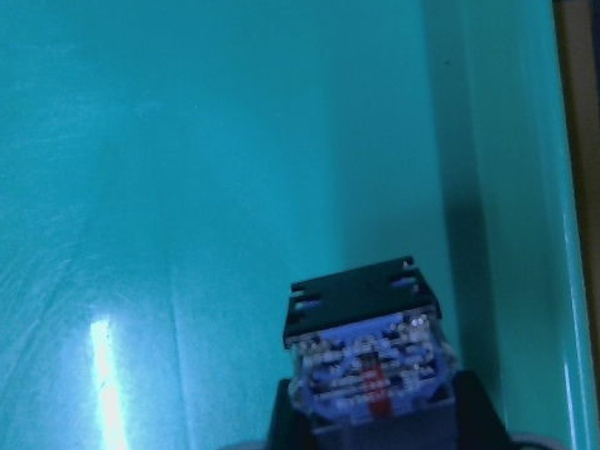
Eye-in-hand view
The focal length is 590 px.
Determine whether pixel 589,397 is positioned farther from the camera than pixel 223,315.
No

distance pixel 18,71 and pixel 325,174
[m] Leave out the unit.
0.107

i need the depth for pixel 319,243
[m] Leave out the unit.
0.194

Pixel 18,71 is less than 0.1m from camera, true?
No

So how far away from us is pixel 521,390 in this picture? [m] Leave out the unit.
0.185

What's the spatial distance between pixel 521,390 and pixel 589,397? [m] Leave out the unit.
0.023

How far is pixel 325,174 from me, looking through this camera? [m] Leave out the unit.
0.192

